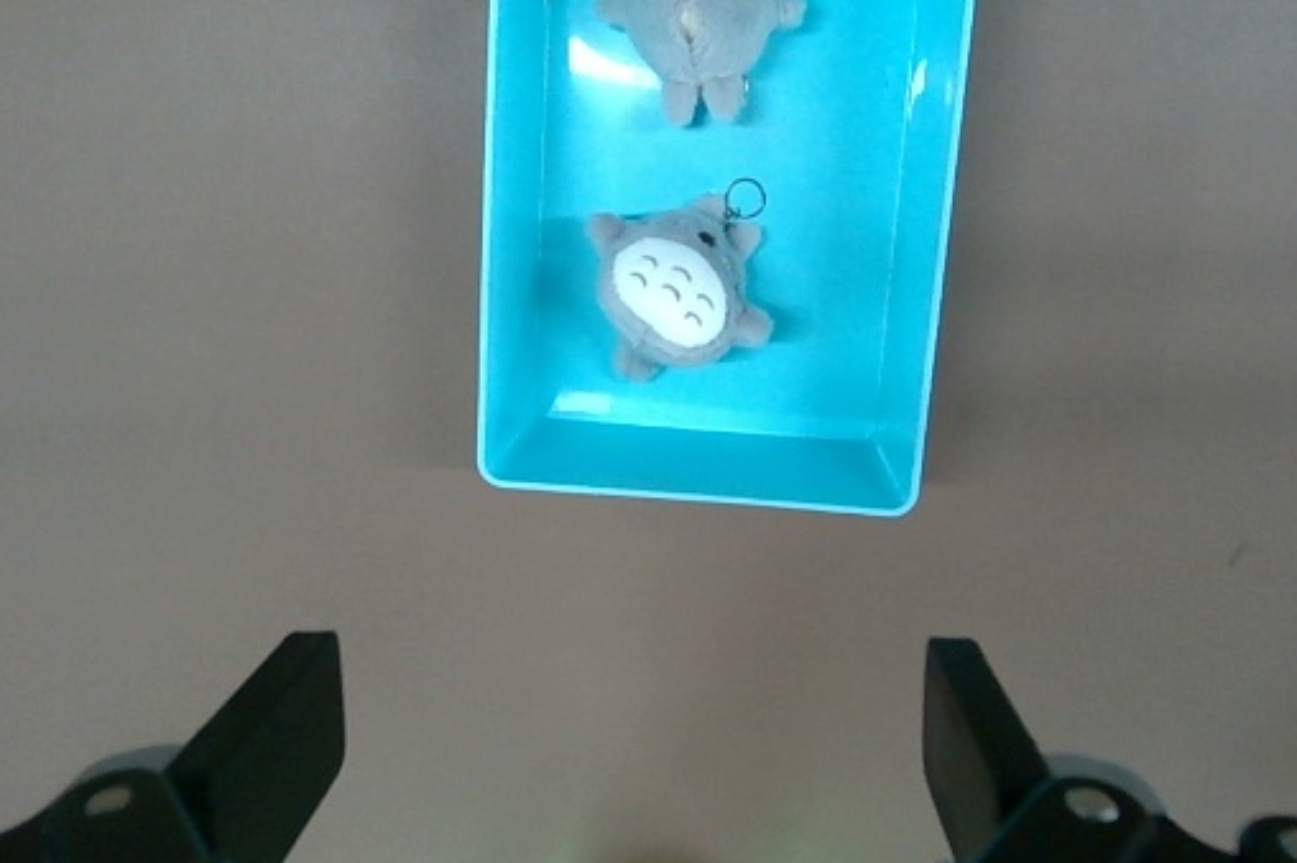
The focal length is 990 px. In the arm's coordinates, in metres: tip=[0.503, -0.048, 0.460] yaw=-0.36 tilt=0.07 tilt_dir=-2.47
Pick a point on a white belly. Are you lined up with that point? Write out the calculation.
White belly: pixel (682, 292)
Spot straight below the gripper: (703, 324)
Offset right in the picture ≈ -0.011 m
Offset up in the picture ≈ 0.018 m
Picture right, in the arm's axes = (cos(yaw), sin(yaw)) = (cos(-0.36), sin(-0.36)) = (0.936, -0.352)
Picture up, in the arm's axes = (-sin(yaw), cos(yaw)) = (0.352, 0.936)
Move = offset right × picture right + offset up × picture up = -0.011 × (0.936, -0.352) + 0.018 × (0.352, 0.936) = (-0.004, 0.021) m
Target = tip + move = (0.503, -0.048) + (-0.004, 0.021) = (0.499, -0.027) m
Distance to move = √((-0.004)² + 0.021²) = 0.021 m
Lined up (within 0.02 m)? 0.021 ≥ 0.02, so no
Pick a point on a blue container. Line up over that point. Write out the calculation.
Blue container: pixel (519, 185)
Spot straight below the gripper: (703, 324)
Offset right in the picture ≈ -0.104 m
Offset up in the picture ≈ 0.078 m
Picture right, in the arm's axes = (cos(yaw), sin(yaw)) = (cos(-0.36), sin(-0.36)) = (0.936, -0.352)
Picture up, in the arm's axes = (-sin(yaw), cos(yaw)) = (0.352, 0.936)
Move = offset right × picture right + offset up × picture up = -0.104 × (0.936, -0.352) + 0.078 × (0.352, 0.936) = (-0.070, 0.110) m
Target = tip + move = (0.503, -0.048) + (-0.070, 0.110) = (0.433, 0.062) m
Distance to move = √((-0.070)² + 0.110²) = 0.130 m
Lined up before moving (within 0.02 m)? 0.130 ≥ 0.02, so no
